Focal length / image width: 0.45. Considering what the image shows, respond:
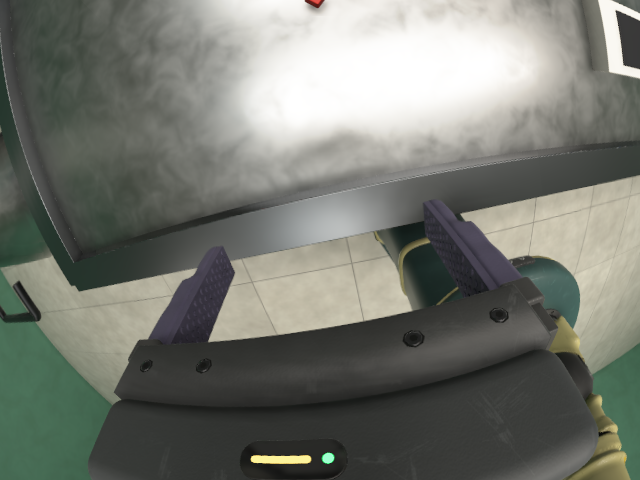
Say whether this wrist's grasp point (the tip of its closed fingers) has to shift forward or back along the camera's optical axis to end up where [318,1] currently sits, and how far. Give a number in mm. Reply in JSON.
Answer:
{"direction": "forward", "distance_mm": 143}

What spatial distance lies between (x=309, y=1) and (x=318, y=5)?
1.4 cm

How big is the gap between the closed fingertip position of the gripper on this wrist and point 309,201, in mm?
282

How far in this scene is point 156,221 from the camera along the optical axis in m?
0.488

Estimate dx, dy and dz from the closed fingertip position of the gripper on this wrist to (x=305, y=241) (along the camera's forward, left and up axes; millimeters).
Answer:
(309, 25, -3)

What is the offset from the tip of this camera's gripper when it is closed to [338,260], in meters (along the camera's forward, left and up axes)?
(1.423, -0.101, -0.114)

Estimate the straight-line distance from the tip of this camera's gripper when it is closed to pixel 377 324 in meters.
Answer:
0.093

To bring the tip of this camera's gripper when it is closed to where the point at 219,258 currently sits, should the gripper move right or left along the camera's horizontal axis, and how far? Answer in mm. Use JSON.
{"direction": "left", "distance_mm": 56}

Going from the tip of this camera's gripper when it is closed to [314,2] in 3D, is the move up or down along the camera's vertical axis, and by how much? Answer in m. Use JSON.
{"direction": "up", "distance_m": 0.327}

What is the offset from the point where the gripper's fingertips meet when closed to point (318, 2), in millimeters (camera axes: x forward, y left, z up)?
(144, 4, 326)

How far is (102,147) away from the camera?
0.411 metres

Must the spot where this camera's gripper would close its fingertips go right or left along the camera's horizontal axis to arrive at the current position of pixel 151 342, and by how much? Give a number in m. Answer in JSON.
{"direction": "left", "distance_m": 0.063}

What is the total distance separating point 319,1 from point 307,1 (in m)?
0.021

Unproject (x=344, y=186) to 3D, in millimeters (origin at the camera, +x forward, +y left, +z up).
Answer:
(433, -38, 82)

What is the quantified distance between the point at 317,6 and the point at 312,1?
14mm

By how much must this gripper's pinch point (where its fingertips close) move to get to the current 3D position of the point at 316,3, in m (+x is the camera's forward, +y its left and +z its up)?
(0.145, 0.006, 0.325)

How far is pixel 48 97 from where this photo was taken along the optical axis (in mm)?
344

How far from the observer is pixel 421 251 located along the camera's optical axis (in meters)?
0.761

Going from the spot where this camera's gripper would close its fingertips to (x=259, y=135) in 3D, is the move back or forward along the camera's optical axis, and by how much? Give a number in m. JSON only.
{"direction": "forward", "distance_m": 0.263}

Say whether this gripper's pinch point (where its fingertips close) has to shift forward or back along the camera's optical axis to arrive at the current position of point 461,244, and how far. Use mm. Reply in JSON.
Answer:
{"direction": "back", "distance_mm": 51}
